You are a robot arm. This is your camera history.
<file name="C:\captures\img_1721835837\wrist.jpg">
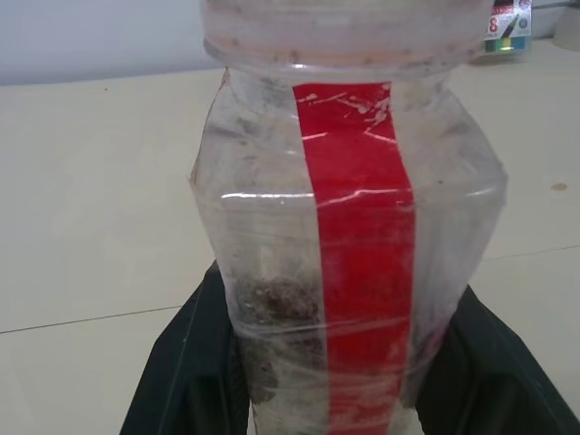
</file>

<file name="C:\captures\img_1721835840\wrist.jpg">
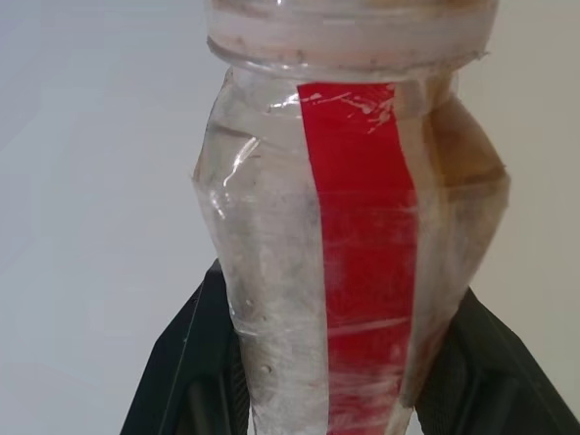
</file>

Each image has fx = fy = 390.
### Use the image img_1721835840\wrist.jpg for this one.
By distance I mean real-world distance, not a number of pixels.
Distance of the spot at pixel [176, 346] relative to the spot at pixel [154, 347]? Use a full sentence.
From the spot at pixel [154, 347] to the spot at pixel [176, 346] it is 4mm.

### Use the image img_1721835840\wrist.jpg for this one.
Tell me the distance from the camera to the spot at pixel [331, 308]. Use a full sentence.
The spot at pixel [331, 308] appears at a camera distance of 61mm.

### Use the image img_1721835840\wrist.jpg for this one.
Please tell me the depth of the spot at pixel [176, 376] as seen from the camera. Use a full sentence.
The camera sees the spot at pixel [176, 376] at a depth of 60mm.

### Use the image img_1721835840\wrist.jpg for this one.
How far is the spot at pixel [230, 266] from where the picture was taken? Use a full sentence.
Measured from the camera, the spot at pixel [230, 266] is 64mm away.

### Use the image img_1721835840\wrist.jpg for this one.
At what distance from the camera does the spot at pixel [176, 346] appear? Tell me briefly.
The spot at pixel [176, 346] is at a depth of 63mm.

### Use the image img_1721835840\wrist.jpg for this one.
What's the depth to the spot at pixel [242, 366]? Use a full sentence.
From the lens, the spot at pixel [242, 366] is about 69mm away.

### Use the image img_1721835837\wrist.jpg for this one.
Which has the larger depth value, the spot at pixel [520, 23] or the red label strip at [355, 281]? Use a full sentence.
Ranking the spot at pixel [520, 23] and the red label strip at [355, 281] by depth, the farther comes out as the spot at pixel [520, 23].

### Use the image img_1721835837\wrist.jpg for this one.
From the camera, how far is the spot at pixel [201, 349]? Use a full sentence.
Relative to the camera, the spot at pixel [201, 349] sits at a depth of 60mm.

